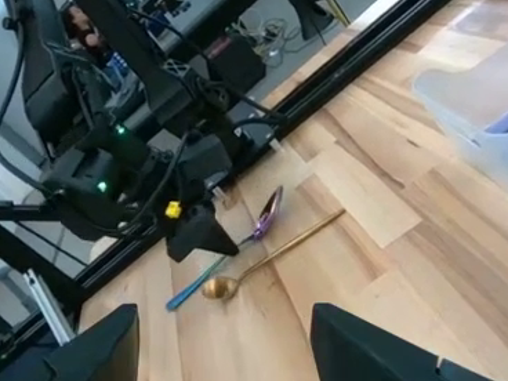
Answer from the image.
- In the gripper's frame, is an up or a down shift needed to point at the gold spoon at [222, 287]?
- Down
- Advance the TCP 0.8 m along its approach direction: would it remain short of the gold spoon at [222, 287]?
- No
